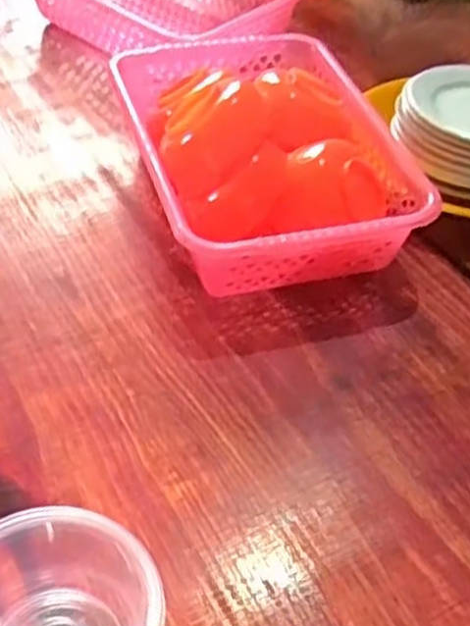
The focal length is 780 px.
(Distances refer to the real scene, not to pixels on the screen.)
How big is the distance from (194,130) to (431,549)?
376 millimetres

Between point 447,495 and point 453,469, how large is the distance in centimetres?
2.2

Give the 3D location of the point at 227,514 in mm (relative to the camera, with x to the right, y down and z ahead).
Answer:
(-5, 132, 500)

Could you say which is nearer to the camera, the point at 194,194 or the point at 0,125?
the point at 194,194

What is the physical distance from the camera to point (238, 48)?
80.9cm

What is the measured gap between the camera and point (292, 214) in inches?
24.83

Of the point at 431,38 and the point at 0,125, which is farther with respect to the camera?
the point at 431,38

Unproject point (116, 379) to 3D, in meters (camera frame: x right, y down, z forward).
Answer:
(-0.088, 0.049, 0.577)

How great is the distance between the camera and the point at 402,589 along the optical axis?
47.0cm

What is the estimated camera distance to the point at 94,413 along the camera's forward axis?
21.77 inches

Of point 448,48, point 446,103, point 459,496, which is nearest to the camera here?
point 459,496

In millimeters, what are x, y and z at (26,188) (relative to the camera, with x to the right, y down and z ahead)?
(-194, -114, 737)

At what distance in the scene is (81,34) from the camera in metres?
0.975

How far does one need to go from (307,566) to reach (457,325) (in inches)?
9.98

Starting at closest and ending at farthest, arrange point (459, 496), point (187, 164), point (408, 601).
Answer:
point (408, 601) → point (459, 496) → point (187, 164)

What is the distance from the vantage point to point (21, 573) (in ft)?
1.510

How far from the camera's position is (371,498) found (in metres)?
0.513

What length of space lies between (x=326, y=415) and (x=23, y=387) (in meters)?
0.222

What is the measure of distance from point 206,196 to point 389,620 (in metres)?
0.363

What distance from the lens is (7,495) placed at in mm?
502

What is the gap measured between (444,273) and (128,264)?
27.2 cm

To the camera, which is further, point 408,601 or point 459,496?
point 459,496

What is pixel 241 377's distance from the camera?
1.914 ft
